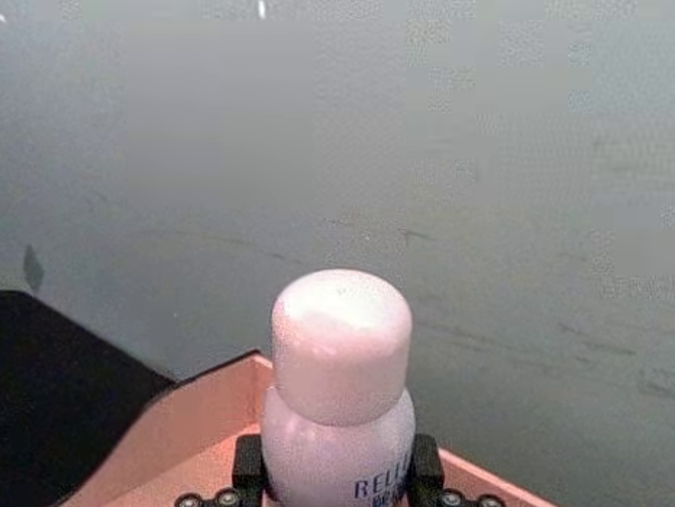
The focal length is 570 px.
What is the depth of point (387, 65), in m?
0.350
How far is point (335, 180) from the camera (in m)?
0.404
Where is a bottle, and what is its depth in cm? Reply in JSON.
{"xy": [336, 419], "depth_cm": 12.8}
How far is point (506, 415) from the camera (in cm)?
36.4
